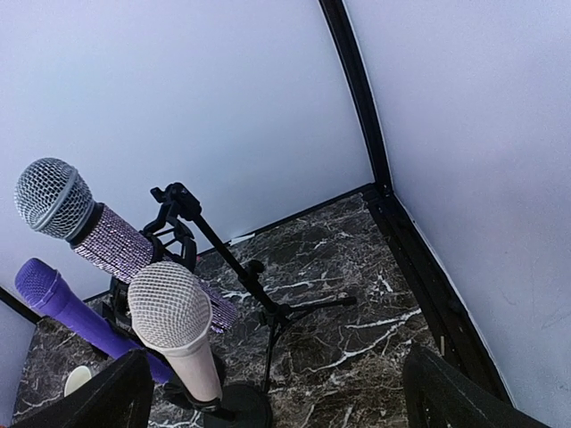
depth to point [45, 399] (cm) ... 53.5
line length point [62, 168] to point [19, 275] (cm) ... 16.0
spatial distance point [368, 97] to point [45, 399] (cm) ... 102.4
more remote of point [109, 152] and point [19, 275] ... point [109, 152]
depth reading for point [298, 28] (cm) ... 43.3
camera depth of point [343, 69] (cm) ... 48.1
point [62, 168] z-depth (cm) ... 16.1
distance from camera to point [368, 97] (cm) ... 49.6
